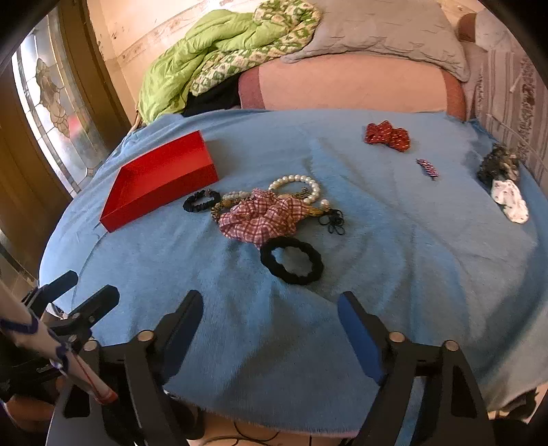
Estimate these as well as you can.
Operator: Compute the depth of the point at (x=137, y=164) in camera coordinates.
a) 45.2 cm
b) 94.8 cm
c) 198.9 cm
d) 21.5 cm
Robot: a)
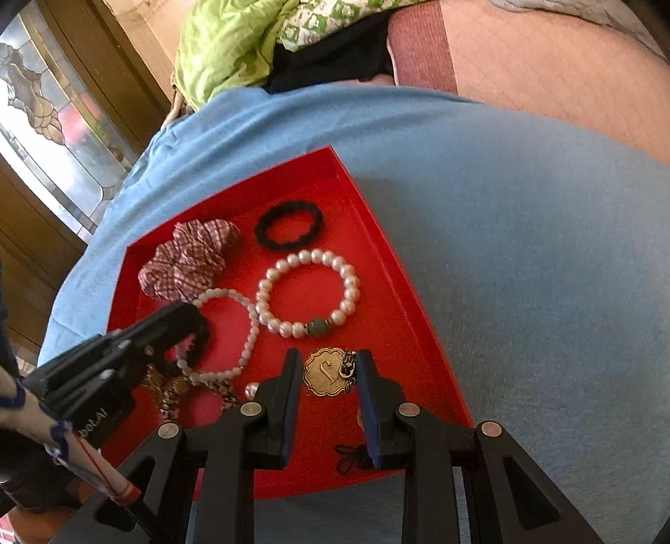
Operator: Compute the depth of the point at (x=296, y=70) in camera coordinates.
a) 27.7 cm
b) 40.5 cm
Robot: b)
